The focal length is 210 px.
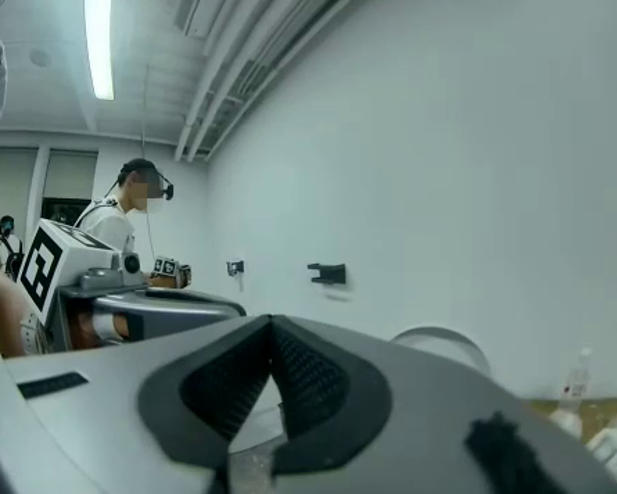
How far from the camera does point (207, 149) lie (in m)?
2.271

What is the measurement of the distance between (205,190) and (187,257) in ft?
2.884

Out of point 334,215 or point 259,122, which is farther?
point 259,122

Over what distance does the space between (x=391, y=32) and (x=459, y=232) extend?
0.904 m

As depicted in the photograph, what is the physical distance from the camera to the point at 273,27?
848 mm

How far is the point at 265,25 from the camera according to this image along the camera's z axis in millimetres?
765

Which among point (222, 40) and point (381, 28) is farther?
point (222, 40)

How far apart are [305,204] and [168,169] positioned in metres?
2.069

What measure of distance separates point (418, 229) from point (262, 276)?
42.93 inches

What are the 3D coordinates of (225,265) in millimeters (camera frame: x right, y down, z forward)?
(-825, 206, 1996)

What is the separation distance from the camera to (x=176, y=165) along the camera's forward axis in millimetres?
2155

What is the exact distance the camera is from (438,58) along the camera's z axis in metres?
0.543

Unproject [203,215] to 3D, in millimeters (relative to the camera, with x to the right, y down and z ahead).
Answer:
(-1291, -358, 2331)

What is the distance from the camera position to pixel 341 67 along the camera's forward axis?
85.3cm

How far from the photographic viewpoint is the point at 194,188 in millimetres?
2288

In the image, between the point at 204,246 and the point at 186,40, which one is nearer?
the point at 186,40

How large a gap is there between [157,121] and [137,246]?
1470mm

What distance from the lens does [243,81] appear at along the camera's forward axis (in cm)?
129.4

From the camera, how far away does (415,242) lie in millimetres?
748

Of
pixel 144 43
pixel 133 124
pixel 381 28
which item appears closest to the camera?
pixel 381 28

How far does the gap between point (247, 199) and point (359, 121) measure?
1093 millimetres

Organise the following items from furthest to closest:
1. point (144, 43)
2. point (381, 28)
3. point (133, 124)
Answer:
point (133, 124) > point (144, 43) > point (381, 28)

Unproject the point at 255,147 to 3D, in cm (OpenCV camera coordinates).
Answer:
(-41.1, -79.0, 150.0)
